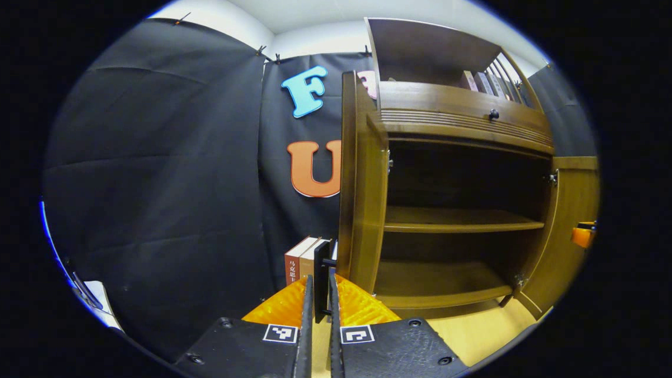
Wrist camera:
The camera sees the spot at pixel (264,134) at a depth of 809 millimetres.
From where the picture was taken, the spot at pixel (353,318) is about 73 millimetres away.
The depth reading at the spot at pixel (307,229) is 855 millimetres.
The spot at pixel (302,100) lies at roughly 807 millimetres from the camera.
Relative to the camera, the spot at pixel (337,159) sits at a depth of 804 millimetres.
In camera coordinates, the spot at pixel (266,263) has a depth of 789 millimetres.
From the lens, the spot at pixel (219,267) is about 555 millimetres away.
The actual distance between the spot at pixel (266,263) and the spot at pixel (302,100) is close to 906 millimetres.
